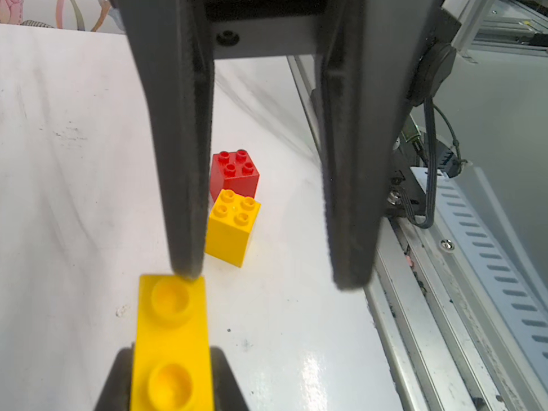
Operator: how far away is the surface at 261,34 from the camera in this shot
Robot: 11.0 centimeters
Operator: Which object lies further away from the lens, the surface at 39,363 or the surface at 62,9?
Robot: the surface at 62,9
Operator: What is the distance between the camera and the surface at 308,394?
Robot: 25.7 centimeters
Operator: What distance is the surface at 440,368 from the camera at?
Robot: 29.8 centimeters
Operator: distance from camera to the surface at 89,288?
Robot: 25.5 centimeters
